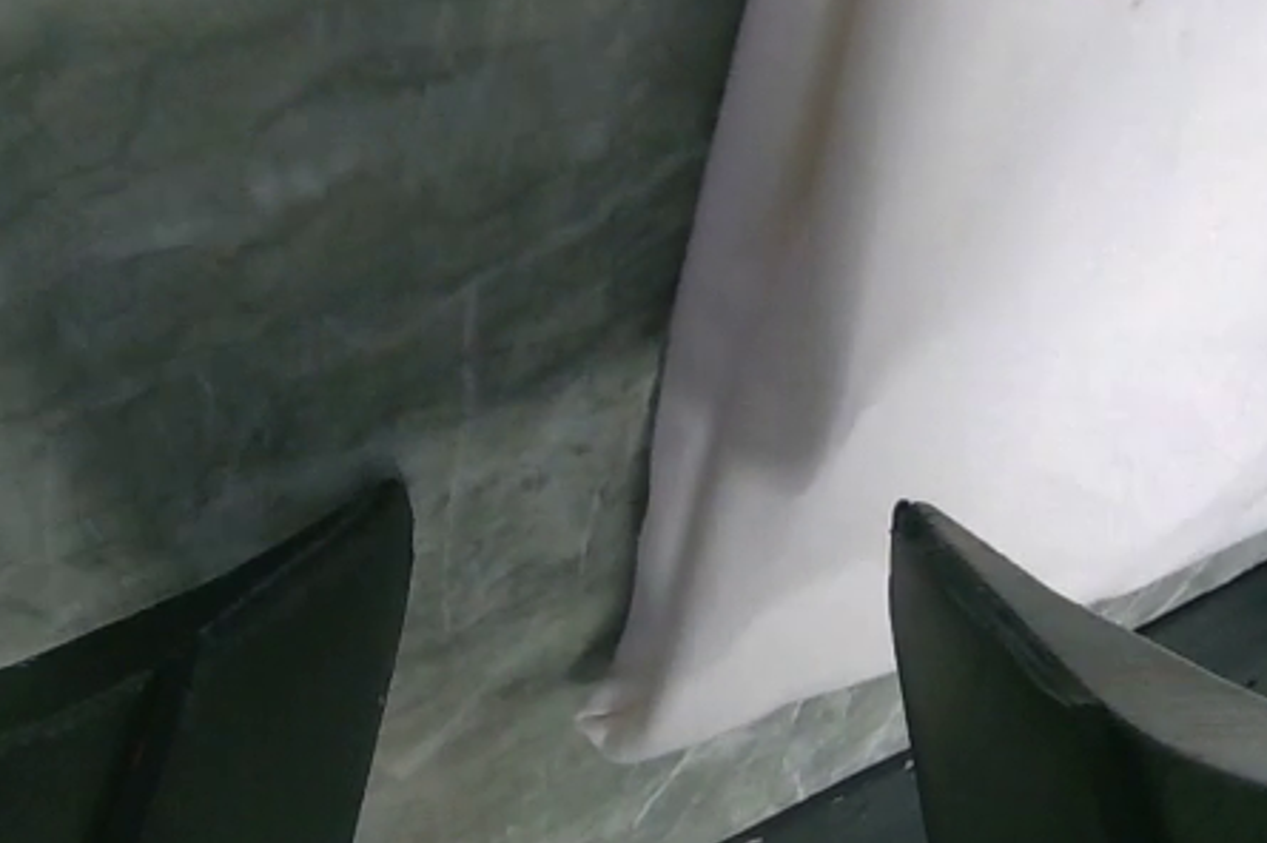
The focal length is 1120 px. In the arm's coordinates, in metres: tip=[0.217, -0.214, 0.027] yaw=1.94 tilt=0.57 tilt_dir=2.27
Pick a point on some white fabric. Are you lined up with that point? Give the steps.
White fabric: at (1165, 112)
Going straight down, the gripper lands at: (579, 432)
Error right in the picture ≈ 0.089 m
Error up in the picture ≈ 0.036 m
Picture right, in the arm's axes = (cos(yaw), sin(yaw)) = (cos(1.94), sin(1.94)) = (-0.361, 0.933)
Picture up, in the arm's axes = (-sin(yaw), cos(yaw)) = (-0.933, -0.361)
Move = error right × picture right + error up × picture up = 0.089 × (-0.361, 0.933) + 0.036 × (-0.933, -0.361) = (-0.066, 0.070) m
New position = tip + move = (0.217, -0.214) + (-0.066, 0.070) = (0.151, -0.144) m
Distance to move = √((-0.066)² + 0.070²) = 0.096 m
Lined up (within 0.02 m)? 0.096 ≥ 0.02, so no
